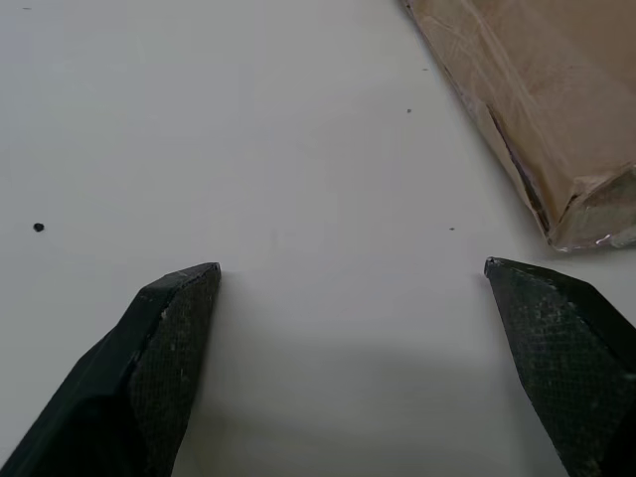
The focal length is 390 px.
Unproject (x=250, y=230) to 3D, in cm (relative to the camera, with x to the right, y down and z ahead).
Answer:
(-1.8, -0.2, 11.6)

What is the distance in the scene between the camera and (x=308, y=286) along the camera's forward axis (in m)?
0.106

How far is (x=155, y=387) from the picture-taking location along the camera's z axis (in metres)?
0.066

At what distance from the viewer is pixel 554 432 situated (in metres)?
0.071

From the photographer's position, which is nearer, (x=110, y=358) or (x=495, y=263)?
(x=110, y=358)

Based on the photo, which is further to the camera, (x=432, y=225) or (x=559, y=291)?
(x=432, y=225)

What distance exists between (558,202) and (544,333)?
0.038 metres

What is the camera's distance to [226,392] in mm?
91

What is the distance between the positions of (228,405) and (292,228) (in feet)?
0.168

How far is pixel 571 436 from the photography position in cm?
6.7

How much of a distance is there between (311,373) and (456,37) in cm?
12.9

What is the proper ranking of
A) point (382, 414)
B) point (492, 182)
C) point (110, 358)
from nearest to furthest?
point (110, 358), point (382, 414), point (492, 182)

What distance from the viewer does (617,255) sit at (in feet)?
0.354

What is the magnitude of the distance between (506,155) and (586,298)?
0.192ft

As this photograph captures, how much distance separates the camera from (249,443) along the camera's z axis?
86 mm

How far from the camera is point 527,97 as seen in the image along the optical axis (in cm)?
10.9

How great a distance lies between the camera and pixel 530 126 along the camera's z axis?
0.345ft

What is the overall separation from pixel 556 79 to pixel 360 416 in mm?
104

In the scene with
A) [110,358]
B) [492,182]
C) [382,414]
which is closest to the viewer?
[110,358]

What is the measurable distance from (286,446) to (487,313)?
60 mm

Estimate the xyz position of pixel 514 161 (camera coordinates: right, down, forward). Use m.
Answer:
(0.052, -0.020, 0.101)

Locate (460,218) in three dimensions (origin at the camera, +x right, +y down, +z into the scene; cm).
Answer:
(4.4, -0.6, 11.7)

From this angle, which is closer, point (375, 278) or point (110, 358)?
point (110, 358)
